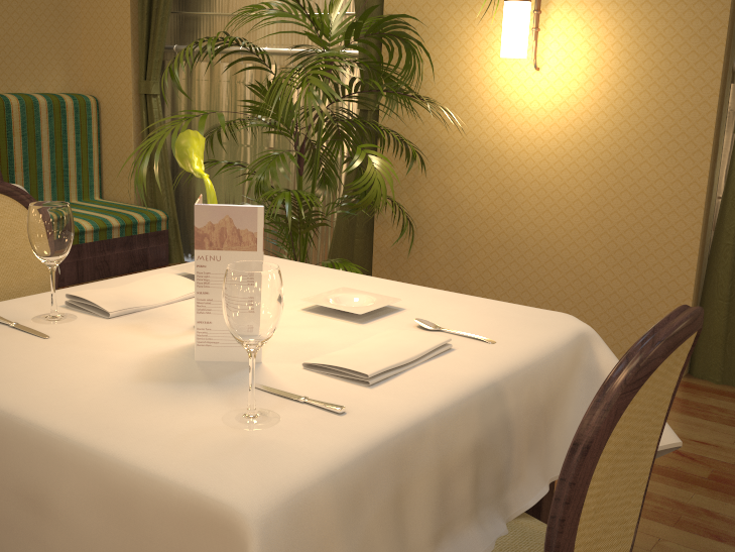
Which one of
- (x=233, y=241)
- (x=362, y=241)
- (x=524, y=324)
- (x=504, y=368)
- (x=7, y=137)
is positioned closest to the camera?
(x=233, y=241)

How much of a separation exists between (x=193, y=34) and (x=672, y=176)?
3132 mm

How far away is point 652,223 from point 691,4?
0.90 m

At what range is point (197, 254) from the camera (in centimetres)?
150

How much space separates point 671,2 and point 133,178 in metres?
3.46

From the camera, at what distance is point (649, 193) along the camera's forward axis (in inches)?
152

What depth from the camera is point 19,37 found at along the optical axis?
5420 millimetres

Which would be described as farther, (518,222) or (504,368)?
(518,222)

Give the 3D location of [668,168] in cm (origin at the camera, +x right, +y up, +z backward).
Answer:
(127, 46, -380)

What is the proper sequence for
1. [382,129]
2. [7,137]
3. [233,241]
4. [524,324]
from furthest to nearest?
1. [7,137]
2. [382,129]
3. [524,324]
4. [233,241]

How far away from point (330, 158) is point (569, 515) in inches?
145

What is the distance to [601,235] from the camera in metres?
4.01

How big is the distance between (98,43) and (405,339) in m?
4.71

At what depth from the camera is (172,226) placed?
5674 mm

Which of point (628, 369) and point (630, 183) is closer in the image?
point (628, 369)

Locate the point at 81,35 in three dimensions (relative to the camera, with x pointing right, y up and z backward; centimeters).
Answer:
(-186, 155, -578)

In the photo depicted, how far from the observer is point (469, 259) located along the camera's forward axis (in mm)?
4416

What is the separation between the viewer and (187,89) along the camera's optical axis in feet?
18.3

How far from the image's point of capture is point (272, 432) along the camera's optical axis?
126 centimetres

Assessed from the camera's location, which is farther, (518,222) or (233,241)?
(518,222)

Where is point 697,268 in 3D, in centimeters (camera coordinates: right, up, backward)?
(140, 3, -381)

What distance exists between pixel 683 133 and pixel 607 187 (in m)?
0.39

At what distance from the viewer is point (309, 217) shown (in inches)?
156
